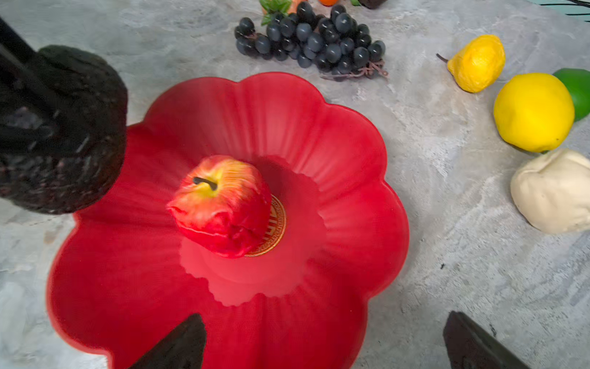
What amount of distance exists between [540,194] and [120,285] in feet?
1.13

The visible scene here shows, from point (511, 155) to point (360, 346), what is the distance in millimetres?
264

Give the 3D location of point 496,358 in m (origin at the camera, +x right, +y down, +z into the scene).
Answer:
(0.057, 0.046, 0.062)

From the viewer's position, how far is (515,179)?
0.678ft

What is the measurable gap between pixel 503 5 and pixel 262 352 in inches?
21.79

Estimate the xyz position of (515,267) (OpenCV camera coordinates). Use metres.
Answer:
(0.207, 0.073, 0.203)

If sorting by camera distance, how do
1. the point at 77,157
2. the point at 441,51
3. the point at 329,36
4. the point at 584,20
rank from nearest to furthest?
the point at 77,157
the point at 329,36
the point at 441,51
the point at 584,20

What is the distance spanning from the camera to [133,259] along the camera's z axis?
0.21 m

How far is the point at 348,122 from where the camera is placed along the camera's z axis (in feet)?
0.73

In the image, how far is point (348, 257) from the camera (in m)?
0.20

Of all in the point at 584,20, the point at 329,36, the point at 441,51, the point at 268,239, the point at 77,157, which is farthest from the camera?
the point at 584,20

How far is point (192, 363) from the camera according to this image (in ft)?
0.29

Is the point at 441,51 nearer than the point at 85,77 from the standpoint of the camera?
No

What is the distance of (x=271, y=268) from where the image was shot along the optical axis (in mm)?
216

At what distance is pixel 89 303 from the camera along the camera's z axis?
17.8 cm

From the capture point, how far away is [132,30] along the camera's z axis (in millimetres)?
355

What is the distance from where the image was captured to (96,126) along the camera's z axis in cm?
13.3

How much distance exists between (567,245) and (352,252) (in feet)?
0.72

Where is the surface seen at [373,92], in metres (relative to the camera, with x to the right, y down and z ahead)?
(0.100, -0.107, 0.296)

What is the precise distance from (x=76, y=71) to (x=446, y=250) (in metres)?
0.28

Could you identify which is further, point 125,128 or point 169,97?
point 169,97

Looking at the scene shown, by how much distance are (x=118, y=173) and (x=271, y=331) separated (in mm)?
139

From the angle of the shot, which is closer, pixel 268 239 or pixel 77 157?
pixel 77 157
